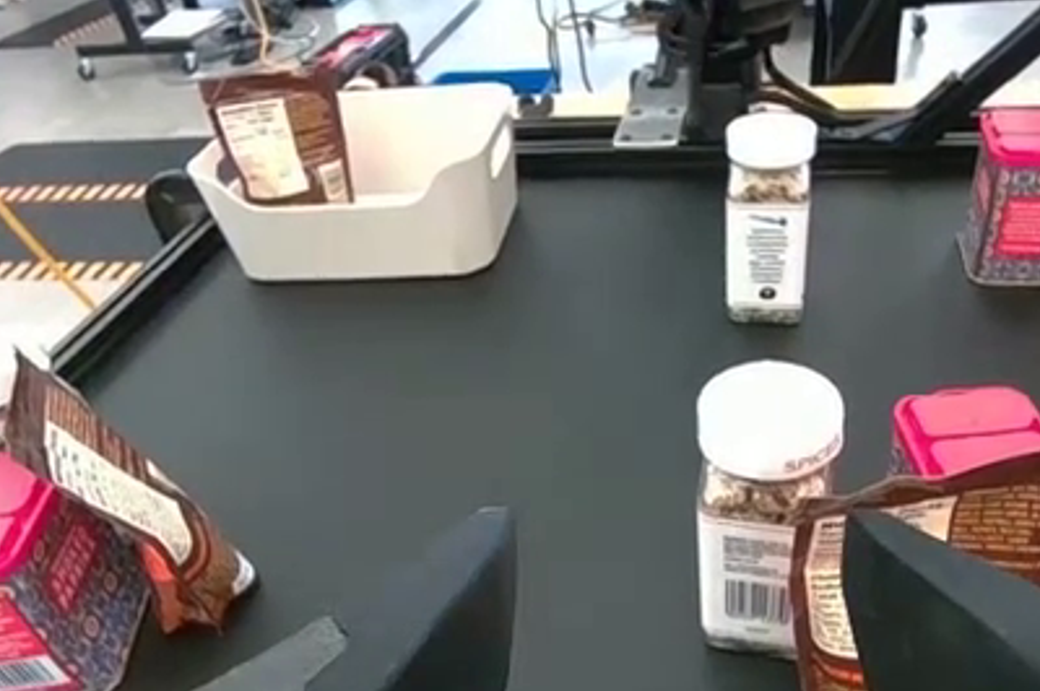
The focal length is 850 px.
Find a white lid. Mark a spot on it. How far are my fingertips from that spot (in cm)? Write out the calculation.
Where the fingertips would meet: at (677, 561), depth ≈ 11.0 cm
White lid: at (768, 406), depth ≈ 26.4 cm
Forward = object depth - fingertip depth = 26.4 - 11.0 = 15.4 cm
Right of the fingertips ≈ 4.3 cm
Down from the fingertips ≈ -2.1 cm
Distance = √(forward² + right² + down²) = √(15.4² + 4.3² + (-2.1)²) = 16.1 cm
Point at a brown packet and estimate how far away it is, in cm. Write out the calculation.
Pixel: (63, 442)
Opposite edges: (14, 388), (225, 618)
Apparent span = √((225 - 14)² + (618 - 388)²) = 312 px
True span ≈ 11.7 cm
Depth = focal length × true span / apparent span = 850 × 11.7 / 312 = 31.9 cm
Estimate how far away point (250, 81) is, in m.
0.519
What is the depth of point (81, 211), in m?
2.873
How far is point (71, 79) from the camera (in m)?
4.153
